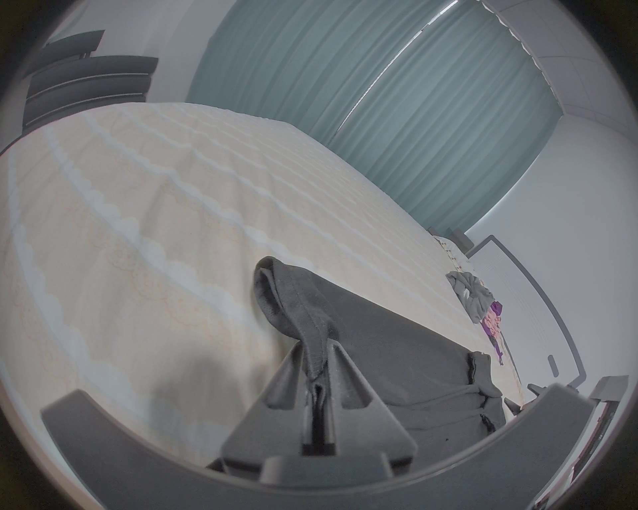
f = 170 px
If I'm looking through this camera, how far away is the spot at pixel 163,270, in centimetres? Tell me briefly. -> The spot at pixel 163,270 has a depth from the camera of 8.9 cm.
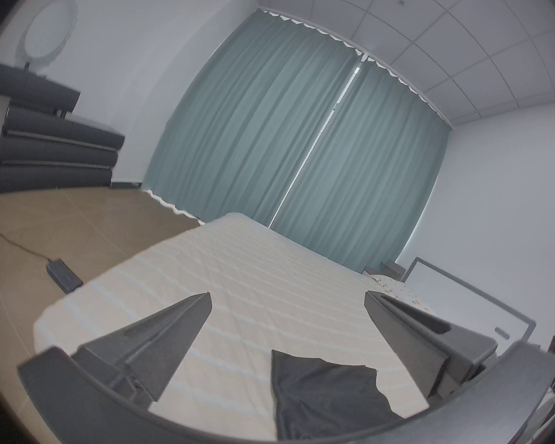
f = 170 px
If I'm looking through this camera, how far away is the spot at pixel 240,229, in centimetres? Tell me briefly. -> The spot at pixel 240,229 has a depth from the camera of 109.4 cm.
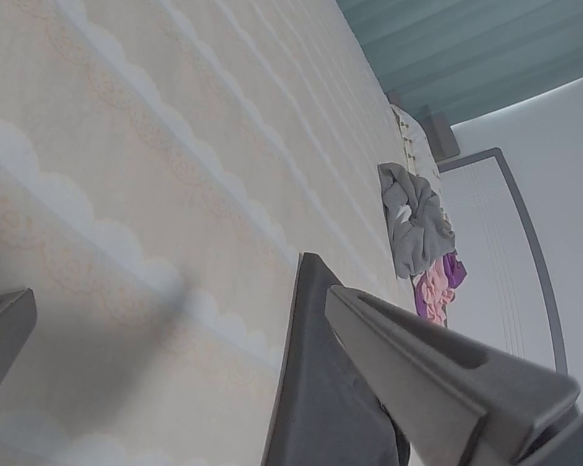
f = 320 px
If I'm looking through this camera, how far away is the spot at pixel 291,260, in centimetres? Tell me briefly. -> The spot at pixel 291,260 has a depth from the camera of 26.0 cm.
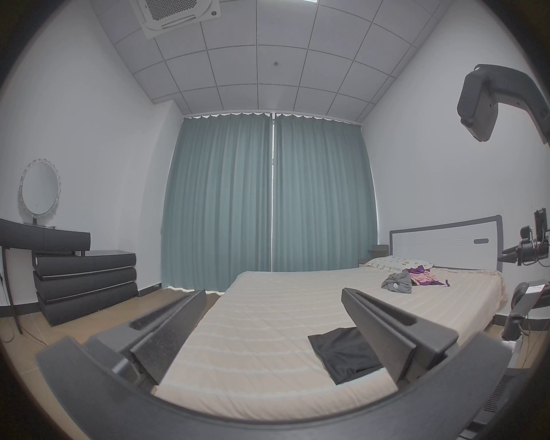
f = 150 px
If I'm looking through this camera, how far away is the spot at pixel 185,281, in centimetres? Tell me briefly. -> The spot at pixel 185,281 has a depth from the camera of 181.0 cm.
